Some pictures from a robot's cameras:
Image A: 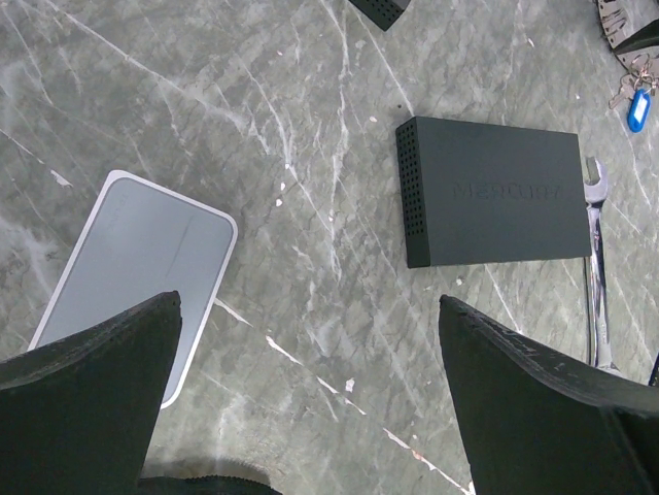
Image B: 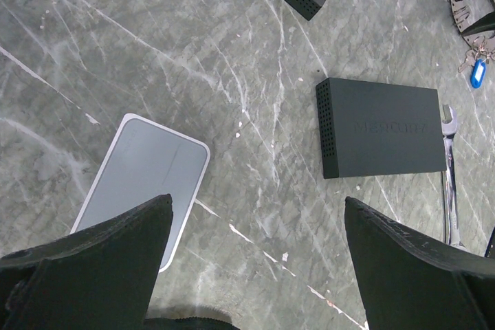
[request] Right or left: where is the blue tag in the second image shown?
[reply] right
